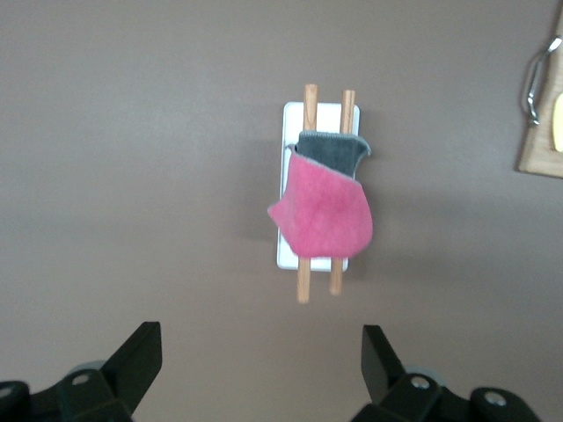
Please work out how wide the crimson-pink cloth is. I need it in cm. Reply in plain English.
Looks like 12.0 centimetres.
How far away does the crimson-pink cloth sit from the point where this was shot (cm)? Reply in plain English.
That's 37.4 centimetres.
